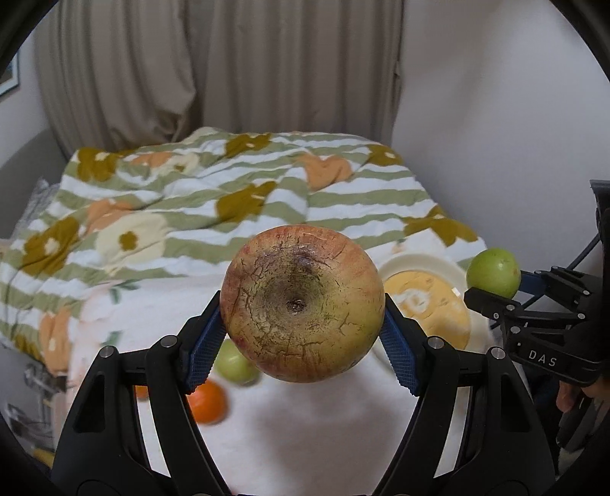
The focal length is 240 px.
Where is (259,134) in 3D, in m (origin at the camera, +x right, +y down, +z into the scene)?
(-0.236, -0.532, 1.164)

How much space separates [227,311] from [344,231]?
22.82 inches

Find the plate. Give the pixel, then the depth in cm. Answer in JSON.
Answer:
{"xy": [431, 309], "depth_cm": 29.5}

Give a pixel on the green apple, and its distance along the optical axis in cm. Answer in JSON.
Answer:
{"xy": [493, 272], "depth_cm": 13.6}

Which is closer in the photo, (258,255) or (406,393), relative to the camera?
(258,255)

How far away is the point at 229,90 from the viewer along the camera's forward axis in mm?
1044

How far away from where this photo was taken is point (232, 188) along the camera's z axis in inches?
30.58

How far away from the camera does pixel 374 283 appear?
8.7 centimetres

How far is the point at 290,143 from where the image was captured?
40.30 inches

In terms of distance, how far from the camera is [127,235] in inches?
22.37

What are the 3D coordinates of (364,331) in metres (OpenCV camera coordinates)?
(0.023, 0.037, 0.080)

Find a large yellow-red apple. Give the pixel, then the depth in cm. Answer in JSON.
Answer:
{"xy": [302, 303], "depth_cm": 8.2}

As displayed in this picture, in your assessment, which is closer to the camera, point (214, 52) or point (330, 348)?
point (330, 348)

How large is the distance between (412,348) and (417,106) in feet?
4.055

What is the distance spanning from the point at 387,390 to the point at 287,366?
228 millimetres

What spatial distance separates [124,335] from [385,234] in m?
0.610

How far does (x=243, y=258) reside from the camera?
3.54 inches

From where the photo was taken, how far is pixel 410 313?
291 millimetres

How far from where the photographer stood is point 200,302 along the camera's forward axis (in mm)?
297

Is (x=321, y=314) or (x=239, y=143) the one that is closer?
(x=321, y=314)
